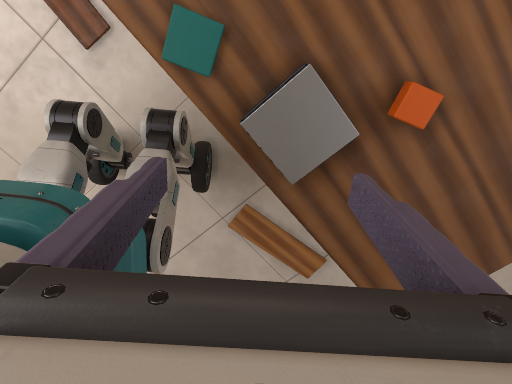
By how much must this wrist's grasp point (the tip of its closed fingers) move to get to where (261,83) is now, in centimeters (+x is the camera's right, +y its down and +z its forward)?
(0.5, -14.8, 21.6)

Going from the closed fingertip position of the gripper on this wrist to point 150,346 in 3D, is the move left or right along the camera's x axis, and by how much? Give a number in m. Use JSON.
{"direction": "left", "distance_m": 0.024}

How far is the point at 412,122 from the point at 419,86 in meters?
0.05

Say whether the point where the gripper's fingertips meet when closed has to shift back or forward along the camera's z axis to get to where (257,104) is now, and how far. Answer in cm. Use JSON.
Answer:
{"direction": "forward", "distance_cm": 20.8}

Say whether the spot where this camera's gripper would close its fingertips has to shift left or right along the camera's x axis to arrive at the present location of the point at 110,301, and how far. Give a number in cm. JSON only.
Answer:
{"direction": "left", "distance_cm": 3.6}

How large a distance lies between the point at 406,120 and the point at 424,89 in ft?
0.14

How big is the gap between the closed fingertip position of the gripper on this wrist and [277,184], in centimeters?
28.1

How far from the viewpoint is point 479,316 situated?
74 millimetres

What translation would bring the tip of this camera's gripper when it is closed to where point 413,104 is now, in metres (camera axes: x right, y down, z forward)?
(0.211, -0.111, 0.193)

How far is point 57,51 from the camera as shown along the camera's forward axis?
112.7cm

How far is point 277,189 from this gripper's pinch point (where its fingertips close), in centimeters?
28.4

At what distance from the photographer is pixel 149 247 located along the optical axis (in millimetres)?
681

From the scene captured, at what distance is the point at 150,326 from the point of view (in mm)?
62

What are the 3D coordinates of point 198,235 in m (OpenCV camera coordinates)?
(-0.283, 0.214, 1.456)

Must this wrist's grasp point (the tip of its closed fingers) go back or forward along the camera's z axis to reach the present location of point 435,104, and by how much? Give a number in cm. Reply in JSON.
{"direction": "forward", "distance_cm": 19.3}

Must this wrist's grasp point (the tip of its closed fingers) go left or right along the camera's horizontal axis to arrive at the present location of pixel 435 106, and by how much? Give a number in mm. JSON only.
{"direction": "right", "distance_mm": 241}

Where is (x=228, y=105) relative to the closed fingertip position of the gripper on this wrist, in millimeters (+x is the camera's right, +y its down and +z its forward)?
(-43, -120, 228)

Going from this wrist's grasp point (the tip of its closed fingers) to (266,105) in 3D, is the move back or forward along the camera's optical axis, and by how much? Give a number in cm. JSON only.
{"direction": "forward", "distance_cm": 19.0}

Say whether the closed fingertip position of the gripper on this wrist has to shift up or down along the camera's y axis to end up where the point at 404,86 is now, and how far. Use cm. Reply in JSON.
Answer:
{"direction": "up", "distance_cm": 13.8}

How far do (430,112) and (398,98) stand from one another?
0.05 m
